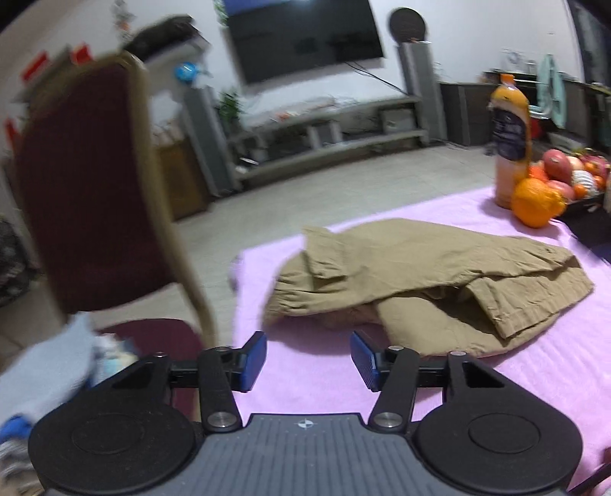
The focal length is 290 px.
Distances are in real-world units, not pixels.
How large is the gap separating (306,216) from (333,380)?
132.6cm

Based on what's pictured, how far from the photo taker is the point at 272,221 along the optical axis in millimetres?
1621

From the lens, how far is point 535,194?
38.5 cm

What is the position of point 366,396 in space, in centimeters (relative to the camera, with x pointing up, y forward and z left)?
(-13.4, 27.6, -6.3)

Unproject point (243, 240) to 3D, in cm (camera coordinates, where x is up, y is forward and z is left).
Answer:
(16.0, 150.9, 33.9)

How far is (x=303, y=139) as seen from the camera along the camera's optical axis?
6.768ft

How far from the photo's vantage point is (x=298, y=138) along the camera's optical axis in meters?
2.074

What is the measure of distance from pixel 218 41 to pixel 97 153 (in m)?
2.109

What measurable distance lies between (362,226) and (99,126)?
0.442 m

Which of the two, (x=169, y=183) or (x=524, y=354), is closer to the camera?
(x=524, y=354)

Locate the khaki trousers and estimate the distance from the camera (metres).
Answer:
(439, 275), 0.316 metres

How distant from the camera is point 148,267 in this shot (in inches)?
15.03

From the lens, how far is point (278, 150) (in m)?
2.102

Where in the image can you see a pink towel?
[515, 382]

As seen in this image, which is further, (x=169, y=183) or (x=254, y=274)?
(x=169, y=183)

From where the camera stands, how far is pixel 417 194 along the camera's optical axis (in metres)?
1.468

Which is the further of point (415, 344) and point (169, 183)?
point (169, 183)

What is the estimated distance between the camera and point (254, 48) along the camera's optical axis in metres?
1.676

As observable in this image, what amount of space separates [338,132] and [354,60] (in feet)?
2.231
